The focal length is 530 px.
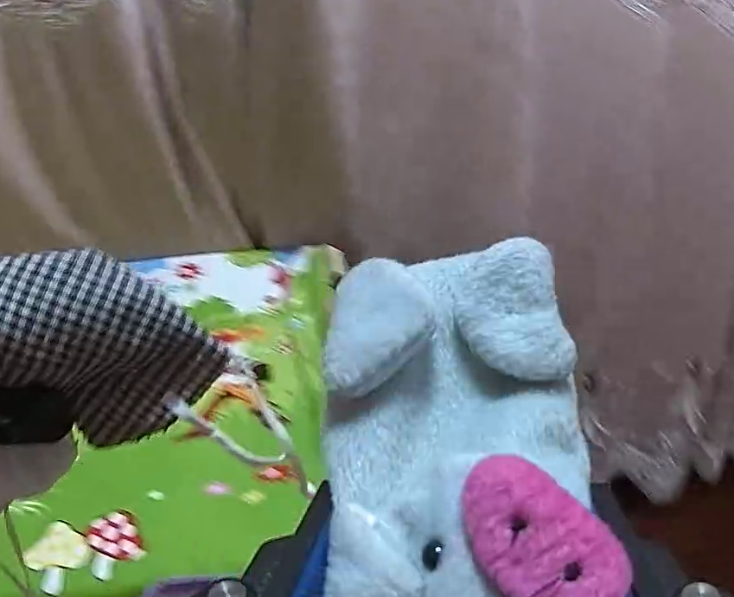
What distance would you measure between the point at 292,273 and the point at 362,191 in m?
0.170

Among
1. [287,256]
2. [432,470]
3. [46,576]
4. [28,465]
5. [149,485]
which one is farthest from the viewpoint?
[287,256]

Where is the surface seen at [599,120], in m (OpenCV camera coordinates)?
(0.343, -0.282, 0.730)

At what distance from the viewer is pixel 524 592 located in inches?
2.98

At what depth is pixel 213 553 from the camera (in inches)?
13.88

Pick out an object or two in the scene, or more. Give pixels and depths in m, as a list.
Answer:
- light blue plush pig (459, 507): 0.091 m

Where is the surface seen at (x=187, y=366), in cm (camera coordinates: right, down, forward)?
(-6.3, 2.2, 17.6)

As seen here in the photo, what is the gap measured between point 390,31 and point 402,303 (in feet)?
2.263

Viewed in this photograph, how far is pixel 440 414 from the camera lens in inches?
4.38

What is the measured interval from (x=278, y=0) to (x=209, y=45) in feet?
0.397

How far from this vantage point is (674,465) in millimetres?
998

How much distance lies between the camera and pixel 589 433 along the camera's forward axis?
93.7cm

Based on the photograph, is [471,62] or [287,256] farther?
[287,256]

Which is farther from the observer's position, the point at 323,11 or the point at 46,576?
the point at 323,11

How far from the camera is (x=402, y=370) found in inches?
4.59

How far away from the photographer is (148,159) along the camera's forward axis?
76.9cm

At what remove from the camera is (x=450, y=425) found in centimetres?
10.9

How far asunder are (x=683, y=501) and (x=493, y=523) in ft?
4.446
